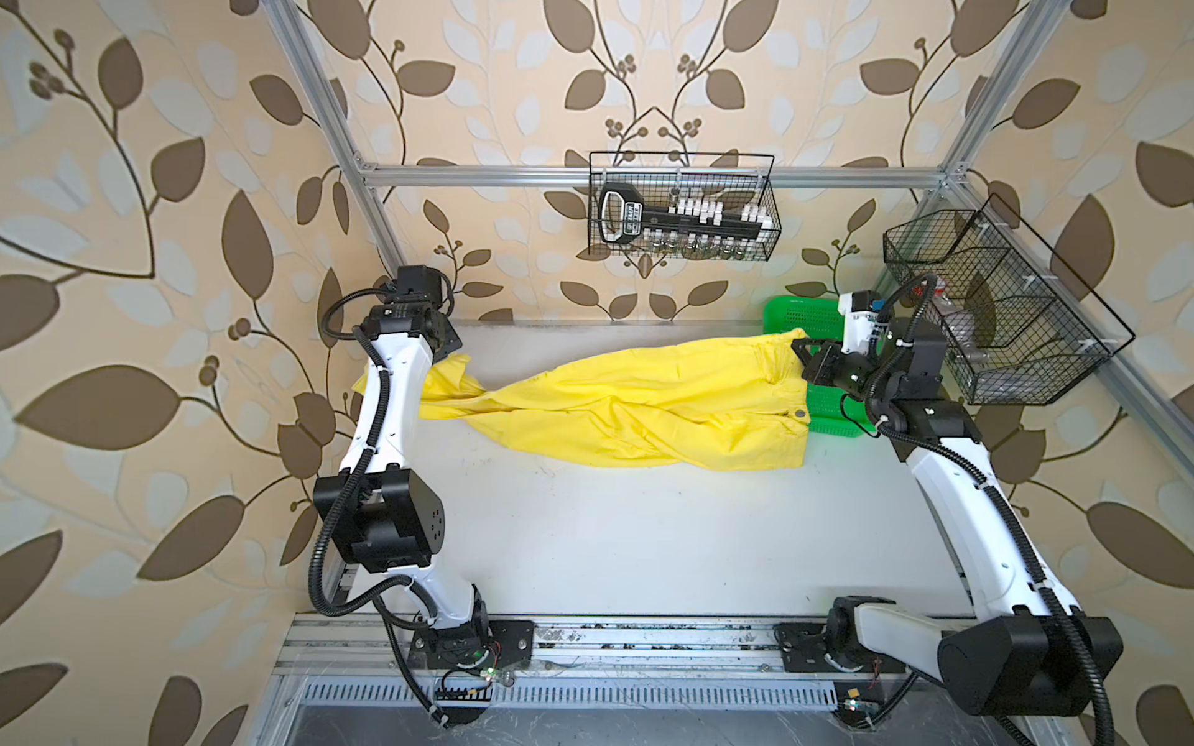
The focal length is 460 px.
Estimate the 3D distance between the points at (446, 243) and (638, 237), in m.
0.484
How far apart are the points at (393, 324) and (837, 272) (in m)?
1.031
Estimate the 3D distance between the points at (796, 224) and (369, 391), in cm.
93.8
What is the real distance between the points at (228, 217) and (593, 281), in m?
0.704
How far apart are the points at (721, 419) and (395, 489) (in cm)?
62.0
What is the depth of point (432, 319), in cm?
59.1
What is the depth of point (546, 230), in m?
1.045
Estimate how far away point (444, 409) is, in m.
0.888
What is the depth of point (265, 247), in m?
0.722
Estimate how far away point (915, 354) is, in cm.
54.1
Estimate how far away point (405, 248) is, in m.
1.090
